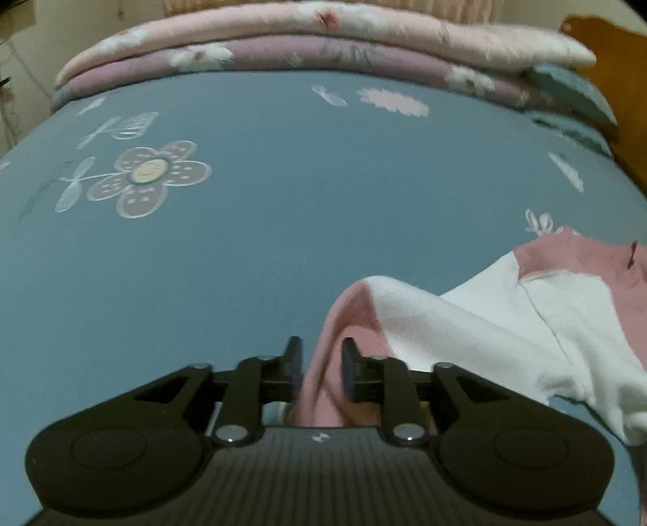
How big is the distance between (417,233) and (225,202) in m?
0.187

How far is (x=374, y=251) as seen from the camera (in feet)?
0.827

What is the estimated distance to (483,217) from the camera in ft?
0.973

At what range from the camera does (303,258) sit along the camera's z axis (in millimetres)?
243

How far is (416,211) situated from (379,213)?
0.132 ft

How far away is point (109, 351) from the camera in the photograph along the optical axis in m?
0.176

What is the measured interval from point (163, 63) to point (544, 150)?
0.983 metres

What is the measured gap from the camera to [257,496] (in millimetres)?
40

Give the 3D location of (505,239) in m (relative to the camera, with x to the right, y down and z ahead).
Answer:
(0.199, -0.035, 0.278)

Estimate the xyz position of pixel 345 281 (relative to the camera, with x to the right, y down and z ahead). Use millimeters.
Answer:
(20, 6, 231)

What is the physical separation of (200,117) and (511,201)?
48.2 cm

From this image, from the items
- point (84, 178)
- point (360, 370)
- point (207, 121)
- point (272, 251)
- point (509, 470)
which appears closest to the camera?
point (509, 470)

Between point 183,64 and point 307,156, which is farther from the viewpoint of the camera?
point 183,64

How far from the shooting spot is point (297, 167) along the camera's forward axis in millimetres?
327

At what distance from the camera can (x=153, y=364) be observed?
0.174 metres

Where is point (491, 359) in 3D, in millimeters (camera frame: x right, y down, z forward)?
(114, 58, 170)

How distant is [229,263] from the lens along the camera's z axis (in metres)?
0.235

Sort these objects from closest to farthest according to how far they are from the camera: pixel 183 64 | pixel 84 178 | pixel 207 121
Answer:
pixel 84 178 → pixel 207 121 → pixel 183 64

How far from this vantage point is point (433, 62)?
61.1 cm

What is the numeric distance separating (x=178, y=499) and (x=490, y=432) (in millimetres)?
64

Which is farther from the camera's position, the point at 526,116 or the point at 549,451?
the point at 526,116

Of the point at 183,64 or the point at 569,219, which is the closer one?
the point at 569,219

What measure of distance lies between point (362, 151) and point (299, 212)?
0.148 m
